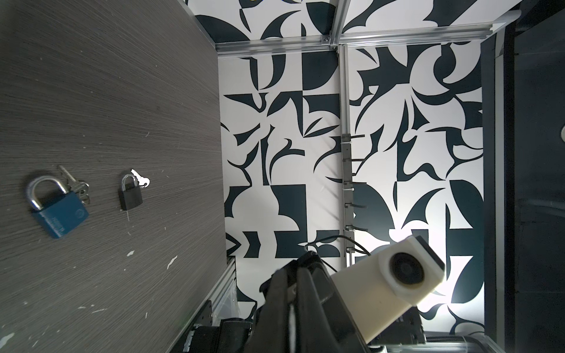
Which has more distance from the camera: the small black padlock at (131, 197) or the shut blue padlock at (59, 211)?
The small black padlock.
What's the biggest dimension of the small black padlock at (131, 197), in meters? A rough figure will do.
0.05m.
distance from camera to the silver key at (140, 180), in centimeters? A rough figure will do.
34cm.
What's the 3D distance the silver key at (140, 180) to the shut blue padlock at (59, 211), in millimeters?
123mm.
